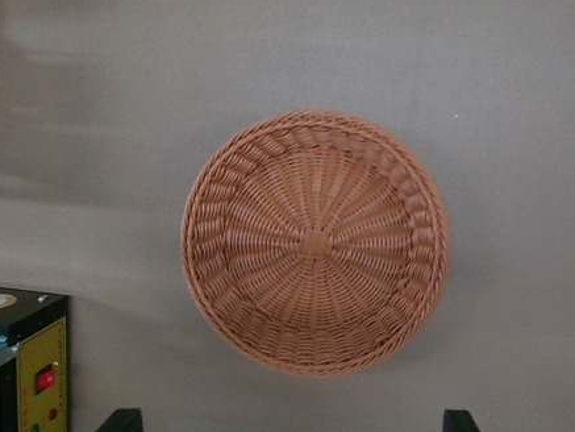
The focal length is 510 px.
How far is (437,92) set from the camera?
0.568 meters

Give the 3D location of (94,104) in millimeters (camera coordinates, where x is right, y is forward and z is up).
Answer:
(-220, 618, 126)

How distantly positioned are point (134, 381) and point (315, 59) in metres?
0.453

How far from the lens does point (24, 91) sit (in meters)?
0.625

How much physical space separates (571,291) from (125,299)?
54.3cm

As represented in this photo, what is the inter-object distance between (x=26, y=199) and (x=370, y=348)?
17.50 inches

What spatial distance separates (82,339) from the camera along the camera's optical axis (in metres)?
0.659

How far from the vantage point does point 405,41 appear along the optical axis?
0.565m

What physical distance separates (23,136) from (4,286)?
0.613ft

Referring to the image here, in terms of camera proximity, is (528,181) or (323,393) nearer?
(528,181)

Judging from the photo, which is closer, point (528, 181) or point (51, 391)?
point (528, 181)

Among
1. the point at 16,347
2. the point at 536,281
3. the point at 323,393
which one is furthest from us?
the point at 323,393

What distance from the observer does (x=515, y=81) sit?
55.6cm

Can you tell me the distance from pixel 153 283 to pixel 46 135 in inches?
8.31

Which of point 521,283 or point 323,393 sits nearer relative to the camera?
point 521,283

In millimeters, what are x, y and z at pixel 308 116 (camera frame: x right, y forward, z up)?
(23, 534, 101)

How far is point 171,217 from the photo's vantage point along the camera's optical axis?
62.4 centimetres

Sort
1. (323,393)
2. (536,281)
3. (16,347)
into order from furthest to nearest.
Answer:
(323,393) > (536,281) > (16,347)

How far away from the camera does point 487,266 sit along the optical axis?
1.919 ft

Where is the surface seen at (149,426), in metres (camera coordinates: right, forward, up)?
(-0.180, 0.665, -0.275)

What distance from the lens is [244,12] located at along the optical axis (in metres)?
0.584

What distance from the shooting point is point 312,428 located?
2.095 ft

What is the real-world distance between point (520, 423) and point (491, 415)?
0.039 m
